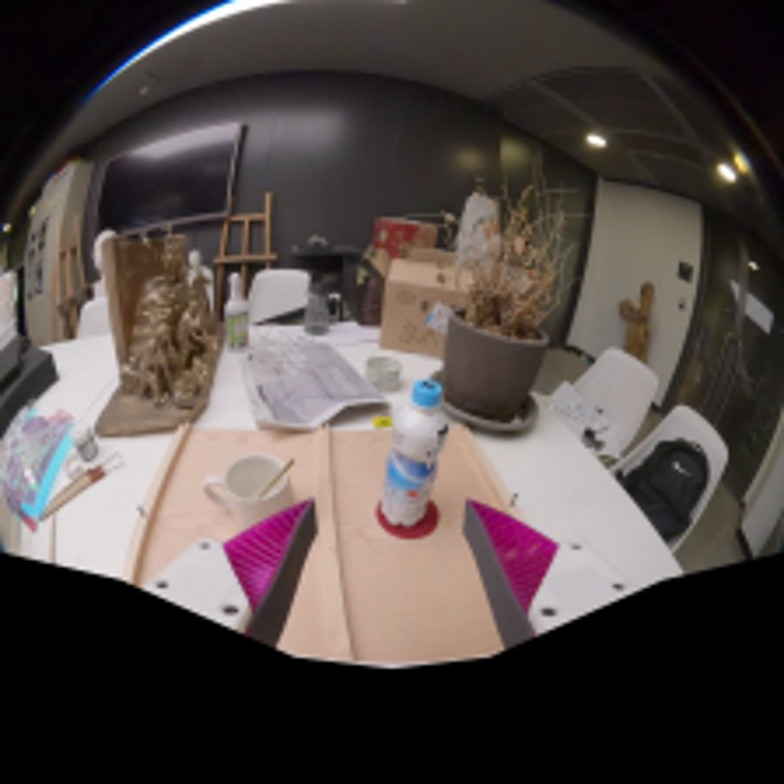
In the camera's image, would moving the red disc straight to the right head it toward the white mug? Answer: no
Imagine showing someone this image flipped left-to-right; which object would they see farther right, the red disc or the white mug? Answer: the white mug
